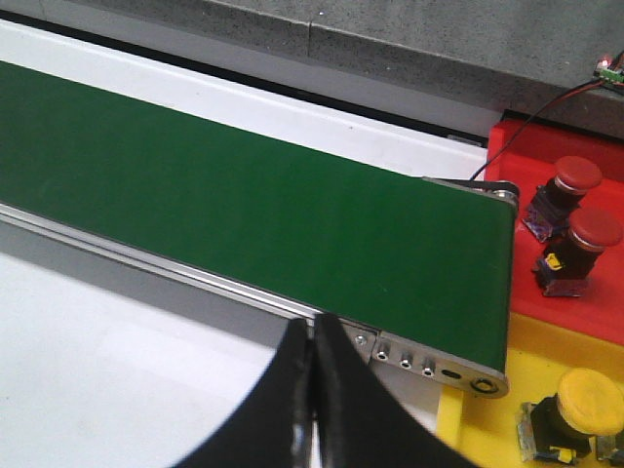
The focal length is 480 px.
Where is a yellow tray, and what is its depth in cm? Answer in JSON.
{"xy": [478, 426], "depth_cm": 33.0}
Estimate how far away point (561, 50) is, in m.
0.510
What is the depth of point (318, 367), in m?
0.089
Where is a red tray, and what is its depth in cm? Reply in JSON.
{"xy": [514, 163], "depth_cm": 52.8}
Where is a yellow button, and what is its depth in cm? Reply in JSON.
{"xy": [590, 402], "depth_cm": 26.6}
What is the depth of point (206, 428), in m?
0.318
